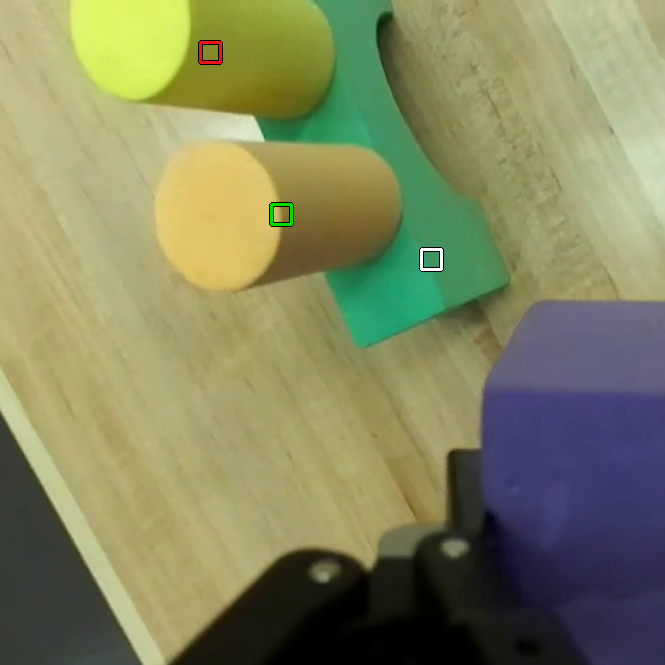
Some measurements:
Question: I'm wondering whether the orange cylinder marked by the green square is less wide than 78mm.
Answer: yes

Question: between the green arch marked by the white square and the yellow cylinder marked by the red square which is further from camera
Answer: the green arch

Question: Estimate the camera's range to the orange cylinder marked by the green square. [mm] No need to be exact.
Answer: 207mm

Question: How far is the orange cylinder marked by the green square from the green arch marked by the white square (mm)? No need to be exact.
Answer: 84mm

